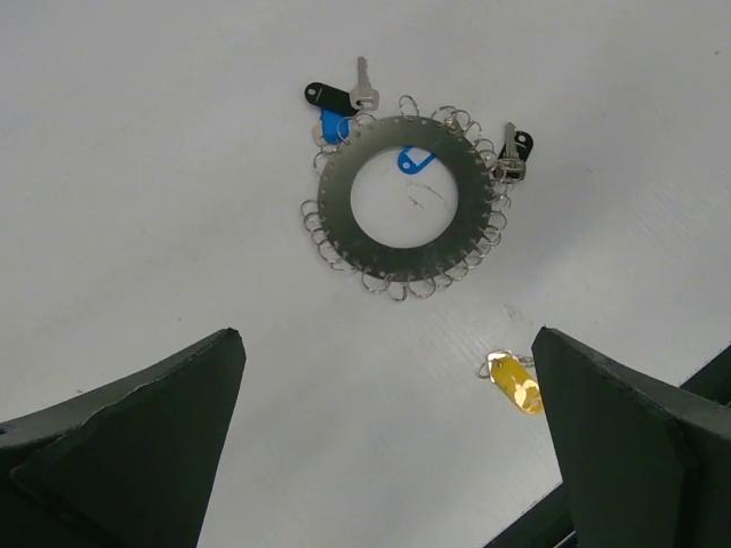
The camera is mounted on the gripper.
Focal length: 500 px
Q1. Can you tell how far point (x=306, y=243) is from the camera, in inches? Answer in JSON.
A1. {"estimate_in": 15.9}

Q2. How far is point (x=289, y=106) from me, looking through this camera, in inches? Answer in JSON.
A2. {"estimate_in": 17.1}

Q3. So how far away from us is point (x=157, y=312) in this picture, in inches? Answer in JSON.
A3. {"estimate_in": 16.1}

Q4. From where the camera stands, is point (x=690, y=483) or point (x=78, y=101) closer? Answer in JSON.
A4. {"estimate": "point (x=690, y=483)"}

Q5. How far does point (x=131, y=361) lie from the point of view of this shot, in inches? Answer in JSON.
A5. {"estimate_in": 15.9}

